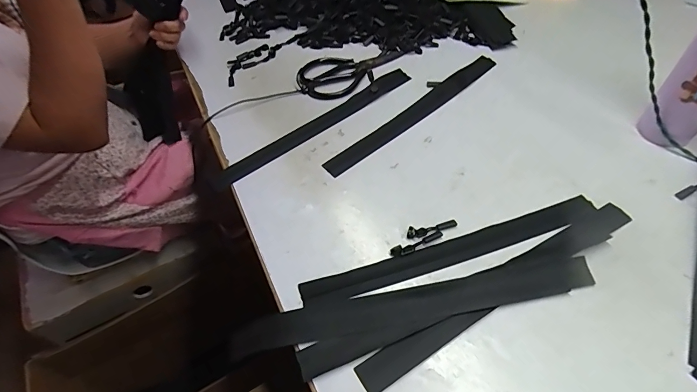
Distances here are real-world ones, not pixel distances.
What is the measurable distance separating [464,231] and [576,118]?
0.270 m

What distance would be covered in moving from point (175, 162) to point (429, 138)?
1.484 ft

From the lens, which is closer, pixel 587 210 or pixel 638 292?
pixel 638 292

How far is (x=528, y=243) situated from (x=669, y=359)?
155 millimetres

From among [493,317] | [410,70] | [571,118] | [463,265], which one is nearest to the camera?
[493,317]

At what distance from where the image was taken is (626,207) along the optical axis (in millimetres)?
459

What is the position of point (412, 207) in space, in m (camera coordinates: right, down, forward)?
(0.078, 0.013, 0.471)

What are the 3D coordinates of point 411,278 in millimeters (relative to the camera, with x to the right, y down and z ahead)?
(67, 88, 418)

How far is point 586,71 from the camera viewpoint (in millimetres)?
628

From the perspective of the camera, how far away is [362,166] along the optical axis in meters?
0.525

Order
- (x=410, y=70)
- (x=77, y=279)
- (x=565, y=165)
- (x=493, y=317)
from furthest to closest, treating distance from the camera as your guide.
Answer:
(x=77, y=279) > (x=410, y=70) > (x=565, y=165) > (x=493, y=317)

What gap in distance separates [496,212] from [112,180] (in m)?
0.610

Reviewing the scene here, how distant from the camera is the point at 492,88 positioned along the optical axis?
2.002 feet

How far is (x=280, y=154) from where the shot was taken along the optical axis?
544 millimetres

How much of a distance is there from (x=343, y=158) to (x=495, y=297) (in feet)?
0.855

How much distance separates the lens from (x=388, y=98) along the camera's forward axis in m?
0.607

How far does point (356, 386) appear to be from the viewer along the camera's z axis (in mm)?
355

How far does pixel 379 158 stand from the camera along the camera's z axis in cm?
53.2

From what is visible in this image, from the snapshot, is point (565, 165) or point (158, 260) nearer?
point (565, 165)

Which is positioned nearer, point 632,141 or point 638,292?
point 638,292

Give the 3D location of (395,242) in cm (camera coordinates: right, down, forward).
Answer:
(5.3, 5.3, 44.6)

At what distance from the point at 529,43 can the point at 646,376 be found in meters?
0.541

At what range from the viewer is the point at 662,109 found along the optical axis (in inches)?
19.32
